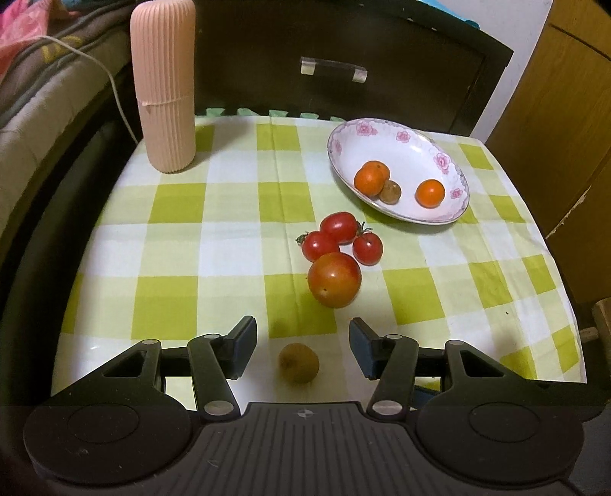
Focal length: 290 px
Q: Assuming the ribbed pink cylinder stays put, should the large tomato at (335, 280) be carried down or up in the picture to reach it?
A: up
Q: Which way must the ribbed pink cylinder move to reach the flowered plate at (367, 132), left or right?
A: right
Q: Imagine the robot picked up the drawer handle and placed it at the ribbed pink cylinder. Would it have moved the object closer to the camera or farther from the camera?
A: closer
